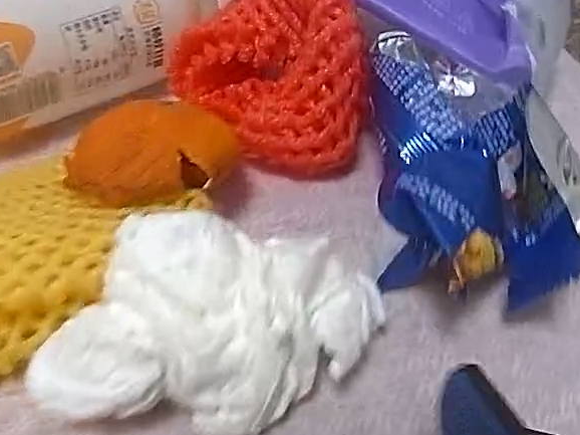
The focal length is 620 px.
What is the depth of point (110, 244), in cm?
17.1
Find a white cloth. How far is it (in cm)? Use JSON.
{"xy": [210, 318], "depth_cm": 14.1}
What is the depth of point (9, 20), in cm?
21.3
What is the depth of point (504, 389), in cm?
15.3
